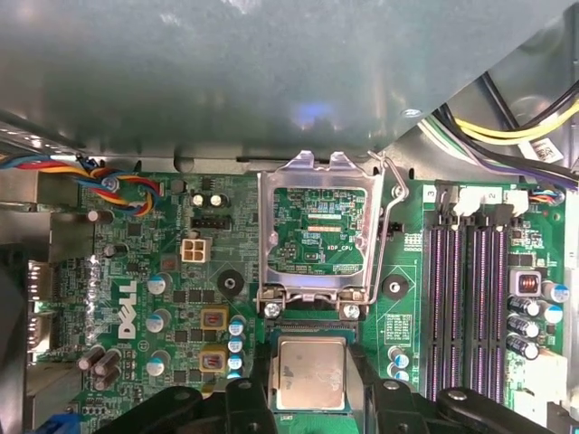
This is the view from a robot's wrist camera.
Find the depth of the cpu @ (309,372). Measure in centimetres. It's about 15.4 centimetres away.
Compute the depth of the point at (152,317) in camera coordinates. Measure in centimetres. I'd say 15.3 centimetres.
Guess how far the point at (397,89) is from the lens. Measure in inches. Close to 3.1 inches.
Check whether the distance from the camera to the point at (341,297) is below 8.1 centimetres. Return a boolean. False
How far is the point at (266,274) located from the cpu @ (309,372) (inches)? Roughly 1.8 inches in a straight line.
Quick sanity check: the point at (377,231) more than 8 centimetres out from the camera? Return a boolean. True
